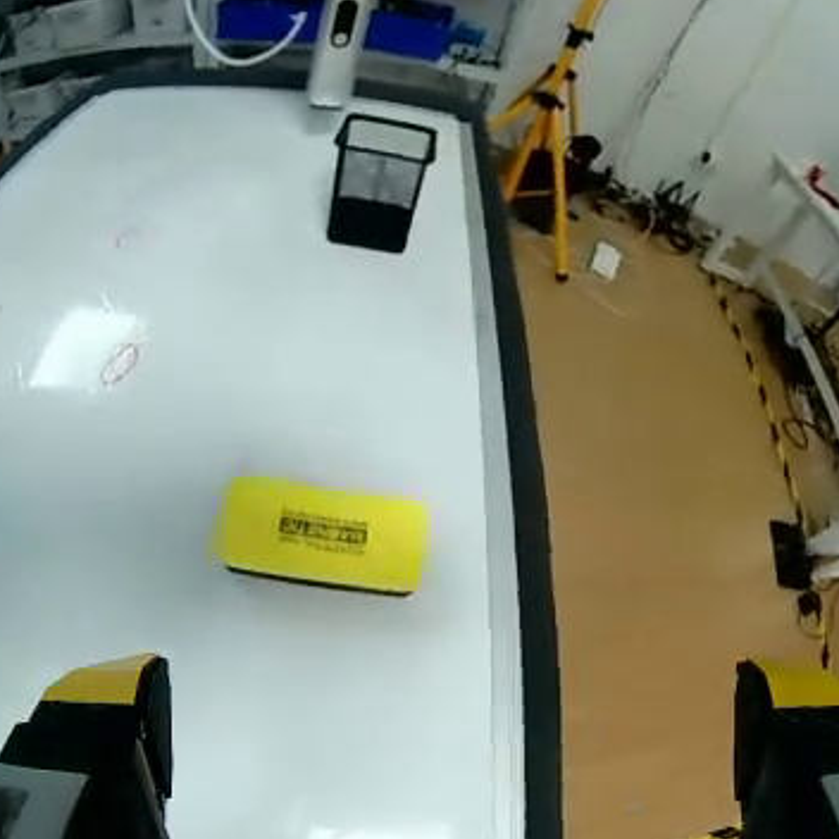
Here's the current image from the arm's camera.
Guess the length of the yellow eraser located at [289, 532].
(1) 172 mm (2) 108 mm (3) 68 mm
2

